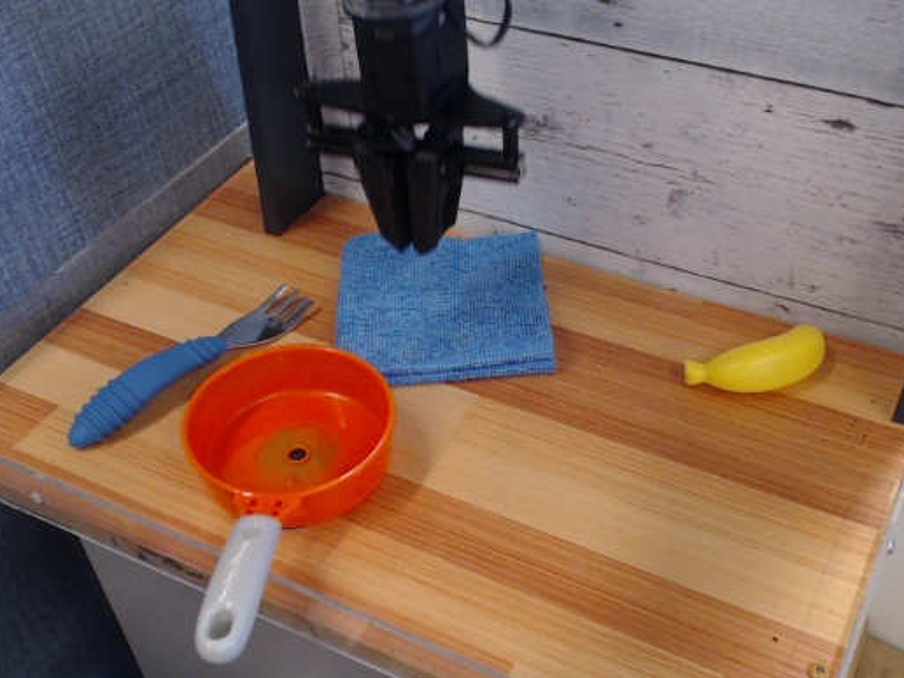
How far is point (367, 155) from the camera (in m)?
0.454
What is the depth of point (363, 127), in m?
0.456
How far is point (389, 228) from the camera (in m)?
0.479
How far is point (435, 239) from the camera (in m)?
0.473
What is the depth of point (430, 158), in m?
0.443
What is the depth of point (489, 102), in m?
0.441
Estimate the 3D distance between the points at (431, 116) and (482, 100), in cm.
2.4
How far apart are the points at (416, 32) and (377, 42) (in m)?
0.018
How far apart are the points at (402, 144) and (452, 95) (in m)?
0.030
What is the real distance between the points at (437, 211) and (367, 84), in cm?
6.0
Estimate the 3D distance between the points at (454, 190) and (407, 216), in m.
0.027
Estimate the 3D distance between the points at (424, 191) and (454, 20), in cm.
7.1
